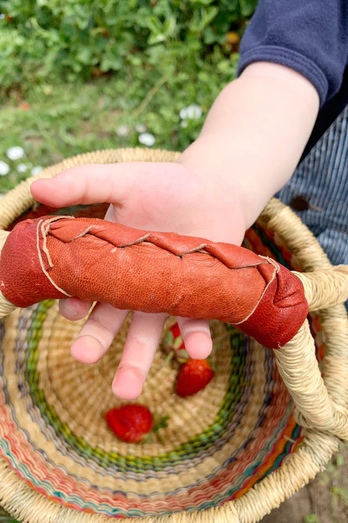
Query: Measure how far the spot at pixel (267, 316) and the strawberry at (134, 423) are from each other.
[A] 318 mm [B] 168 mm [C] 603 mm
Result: B
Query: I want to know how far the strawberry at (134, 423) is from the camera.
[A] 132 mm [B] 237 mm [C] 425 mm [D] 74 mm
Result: C
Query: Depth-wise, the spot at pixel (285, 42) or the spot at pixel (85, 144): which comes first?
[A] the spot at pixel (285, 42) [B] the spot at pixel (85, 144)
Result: A
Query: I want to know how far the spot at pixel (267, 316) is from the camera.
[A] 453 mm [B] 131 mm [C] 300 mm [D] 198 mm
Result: C
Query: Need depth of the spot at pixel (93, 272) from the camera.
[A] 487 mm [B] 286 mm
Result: B
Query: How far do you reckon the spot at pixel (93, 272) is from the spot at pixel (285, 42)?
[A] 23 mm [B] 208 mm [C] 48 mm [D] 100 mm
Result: B
